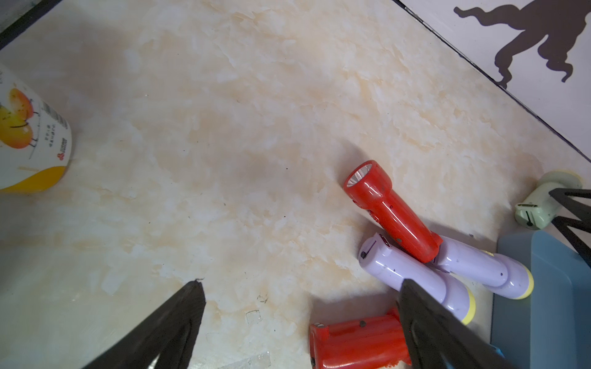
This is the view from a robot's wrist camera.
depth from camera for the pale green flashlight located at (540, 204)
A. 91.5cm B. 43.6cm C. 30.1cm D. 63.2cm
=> C
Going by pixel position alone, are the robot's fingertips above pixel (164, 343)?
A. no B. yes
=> B
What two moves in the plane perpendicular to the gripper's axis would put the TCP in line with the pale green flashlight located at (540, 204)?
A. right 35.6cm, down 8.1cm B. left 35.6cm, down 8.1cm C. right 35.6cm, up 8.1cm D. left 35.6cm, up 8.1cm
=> A
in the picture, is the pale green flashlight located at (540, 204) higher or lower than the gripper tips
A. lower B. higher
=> B
